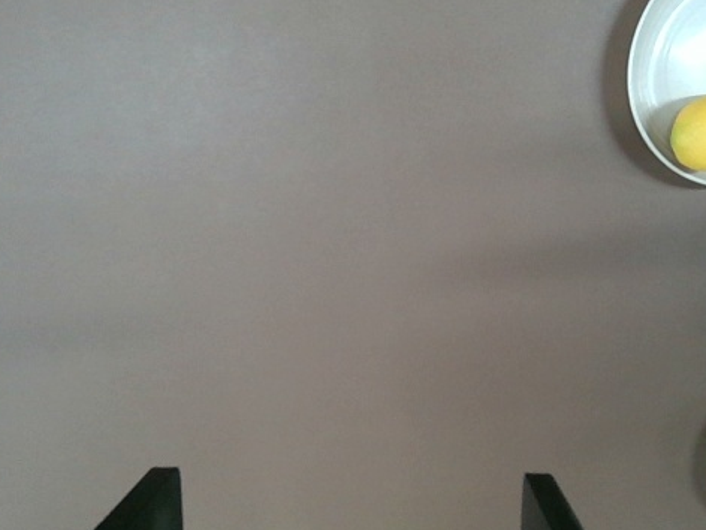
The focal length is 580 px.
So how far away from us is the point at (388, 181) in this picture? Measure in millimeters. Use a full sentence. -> The distance between the lens and the point at (388, 181) is 511 mm.
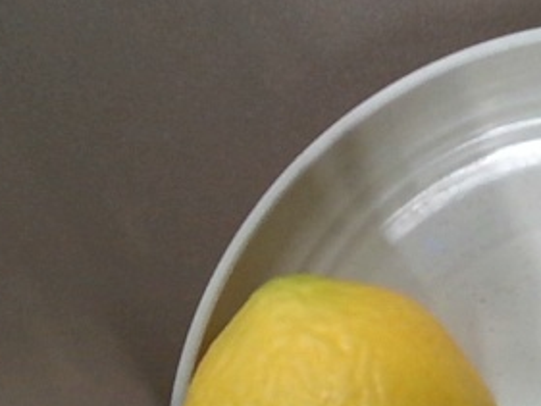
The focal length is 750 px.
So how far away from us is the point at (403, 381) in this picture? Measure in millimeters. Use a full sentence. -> The distance between the lens and the point at (403, 381) is 125 mm.
